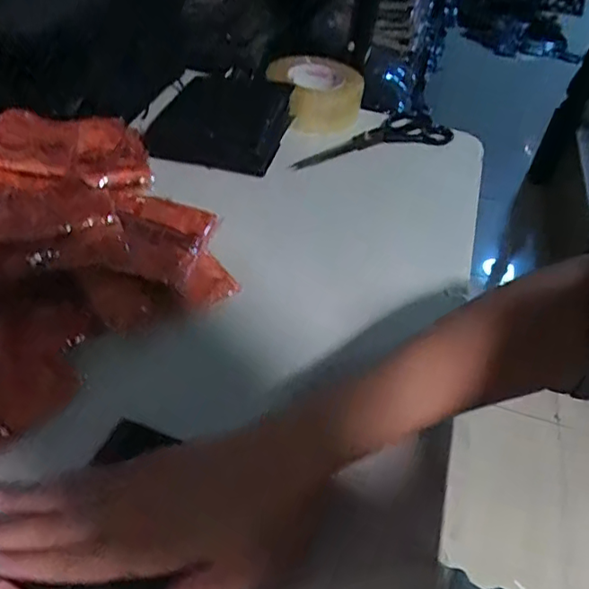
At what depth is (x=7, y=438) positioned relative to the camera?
1.240 feet

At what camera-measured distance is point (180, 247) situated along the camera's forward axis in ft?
1.67

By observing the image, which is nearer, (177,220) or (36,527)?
(36,527)

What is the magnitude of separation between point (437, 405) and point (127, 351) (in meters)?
0.23

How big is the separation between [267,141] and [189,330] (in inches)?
10.92

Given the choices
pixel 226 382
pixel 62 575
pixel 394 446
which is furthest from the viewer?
pixel 226 382

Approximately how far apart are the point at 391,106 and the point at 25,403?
0.68 meters

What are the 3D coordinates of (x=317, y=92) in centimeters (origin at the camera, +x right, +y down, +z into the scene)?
(3.0, -26.7, 74.3)

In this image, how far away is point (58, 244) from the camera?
0.46 metres

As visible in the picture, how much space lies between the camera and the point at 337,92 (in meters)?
0.74

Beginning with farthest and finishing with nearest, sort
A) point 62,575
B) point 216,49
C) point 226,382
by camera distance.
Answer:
point 216,49 → point 226,382 → point 62,575

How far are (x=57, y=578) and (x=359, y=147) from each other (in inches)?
22.45

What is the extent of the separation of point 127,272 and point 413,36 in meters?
1.06

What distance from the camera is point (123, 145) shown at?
1.946ft

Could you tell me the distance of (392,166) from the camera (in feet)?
2.42

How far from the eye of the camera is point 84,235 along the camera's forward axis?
0.47 meters

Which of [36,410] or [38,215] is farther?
[38,215]

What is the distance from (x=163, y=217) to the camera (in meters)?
0.53

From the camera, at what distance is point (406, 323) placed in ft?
1.58

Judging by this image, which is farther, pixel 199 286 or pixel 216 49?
pixel 216 49

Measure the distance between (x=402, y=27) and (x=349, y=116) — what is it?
0.62 m

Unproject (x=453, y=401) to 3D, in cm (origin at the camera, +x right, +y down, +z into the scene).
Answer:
(10.7, 7.2, 37.7)

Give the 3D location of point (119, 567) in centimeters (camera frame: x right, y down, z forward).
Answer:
(-9.7, 15.1, 31.1)
